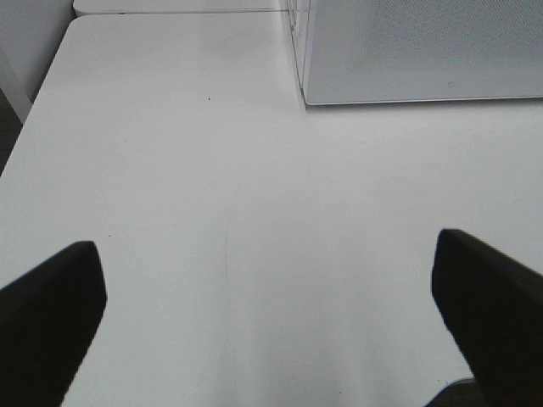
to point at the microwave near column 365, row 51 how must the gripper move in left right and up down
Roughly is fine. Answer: The offset is 11 cm to the right and 5 cm up.
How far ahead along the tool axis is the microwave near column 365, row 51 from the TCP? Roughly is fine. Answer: 39 cm or so.
